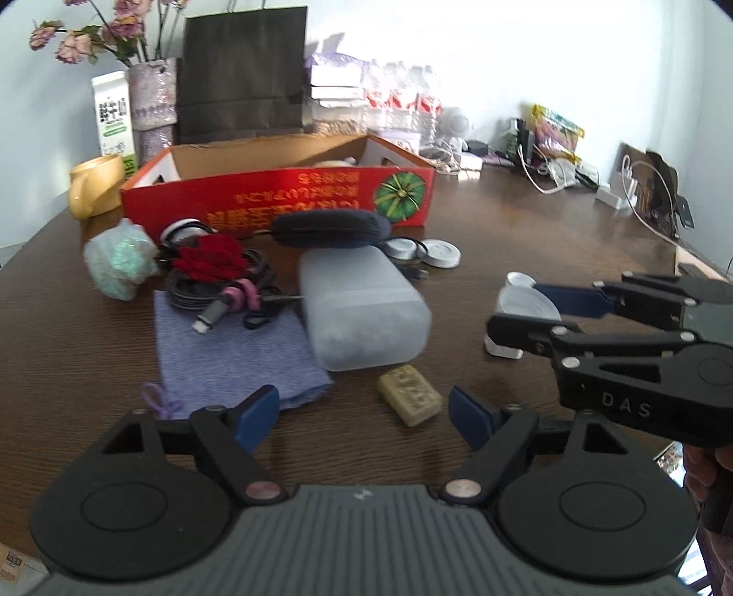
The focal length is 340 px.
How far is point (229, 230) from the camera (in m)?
0.316
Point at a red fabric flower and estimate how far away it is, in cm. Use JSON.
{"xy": [210, 259], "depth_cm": 22.6}
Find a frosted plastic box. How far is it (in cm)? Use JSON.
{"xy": [362, 307], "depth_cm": 17.6}
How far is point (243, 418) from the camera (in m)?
0.105
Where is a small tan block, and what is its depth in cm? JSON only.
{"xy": [410, 399], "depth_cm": 17.4}
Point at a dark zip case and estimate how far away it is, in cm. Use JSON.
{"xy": [330, 229], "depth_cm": 20.8}
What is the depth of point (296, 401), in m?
0.174
